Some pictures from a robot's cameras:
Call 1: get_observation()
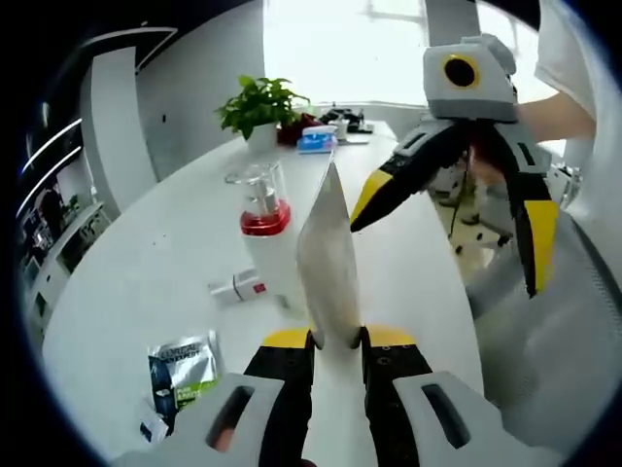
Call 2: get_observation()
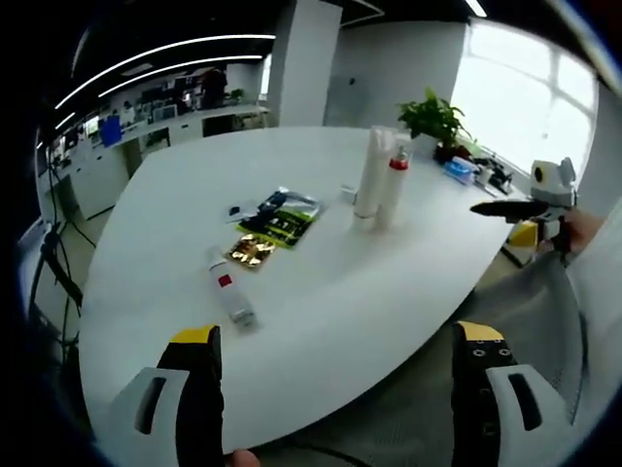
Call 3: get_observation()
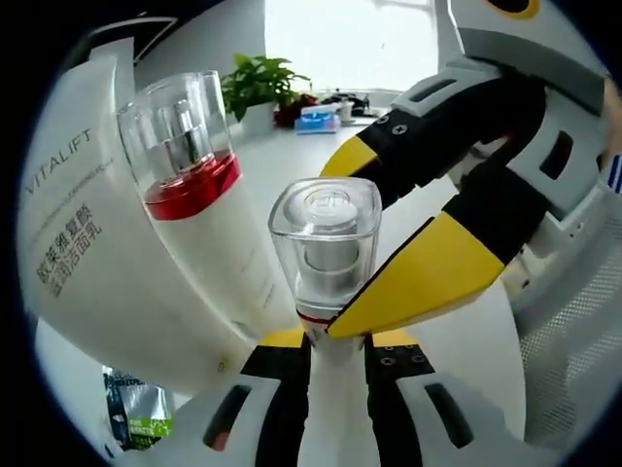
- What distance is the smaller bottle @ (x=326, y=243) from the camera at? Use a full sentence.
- The camera is separated from the smaller bottle @ (x=326, y=243) by 5.1 centimetres.
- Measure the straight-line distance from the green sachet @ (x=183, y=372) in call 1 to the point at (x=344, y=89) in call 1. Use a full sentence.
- A straight line from the green sachet @ (x=183, y=372) in call 1 to the point at (x=344, y=89) in call 1 would be 221.8 centimetres long.
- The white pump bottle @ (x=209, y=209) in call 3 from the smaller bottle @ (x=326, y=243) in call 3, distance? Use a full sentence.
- The segment joining the white pump bottle @ (x=209, y=209) in call 3 and the smaller bottle @ (x=326, y=243) in call 3 has a length of 4.4 centimetres.
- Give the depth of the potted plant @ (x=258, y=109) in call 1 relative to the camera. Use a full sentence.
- The potted plant @ (x=258, y=109) in call 1 appears at a camera distance of 62.9 centimetres.
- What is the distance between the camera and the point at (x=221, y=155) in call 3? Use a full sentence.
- The point at (x=221, y=155) in call 3 has a depth from the camera of 6.8 centimetres.
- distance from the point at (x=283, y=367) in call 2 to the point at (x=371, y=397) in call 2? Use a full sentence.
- The vector from the point at (x=283, y=367) in call 2 to the point at (x=371, y=397) in call 2 has a length of 9.7 centimetres.
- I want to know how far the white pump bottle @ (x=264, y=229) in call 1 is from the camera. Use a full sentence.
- From the lens, the white pump bottle @ (x=264, y=229) in call 1 is about 14.7 centimetres away.
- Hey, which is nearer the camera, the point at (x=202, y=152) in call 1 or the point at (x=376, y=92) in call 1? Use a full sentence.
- Comparing how far the point at (x=202, y=152) in call 1 and the point at (x=376, y=92) in call 1 are from the camera, the nearer is the point at (x=376, y=92) in call 1.
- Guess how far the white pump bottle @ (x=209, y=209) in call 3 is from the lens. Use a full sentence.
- From the lens, the white pump bottle @ (x=209, y=209) in call 3 is about 6.2 centimetres away.
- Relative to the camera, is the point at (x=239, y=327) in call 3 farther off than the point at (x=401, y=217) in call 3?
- No
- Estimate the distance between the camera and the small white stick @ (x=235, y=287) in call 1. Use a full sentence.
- The depth at the small white stick @ (x=235, y=287) in call 1 is 22.7 centimetres.
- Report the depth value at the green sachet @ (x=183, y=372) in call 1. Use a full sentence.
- The distance between the lens and the green sachet @ (x=183, y=372) in call 1 is 15.4 centimetres.
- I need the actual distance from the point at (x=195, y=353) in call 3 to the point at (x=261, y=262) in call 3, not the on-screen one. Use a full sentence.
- As the crow flies, the point at (x=195, y=353) in call 3 to the point at (x=261, y=262) in call 3 is 11.6 centimetres.
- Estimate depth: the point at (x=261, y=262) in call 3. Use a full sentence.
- The depth at the point at (x=261, y=262) in call 3 is 10.0 centimetres.
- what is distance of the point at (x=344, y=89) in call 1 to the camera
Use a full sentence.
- The point at (x=344, y=89) in call 1 lies at roughly 163.2 centimetres from the camera.
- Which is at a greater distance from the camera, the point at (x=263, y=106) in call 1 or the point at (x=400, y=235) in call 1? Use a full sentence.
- Of the point at (x=263, y=106) in call 1 and the point at (x=400, y=235) in call 1, the more remote from the camera is the point at (x=263, y=106) in call 1.
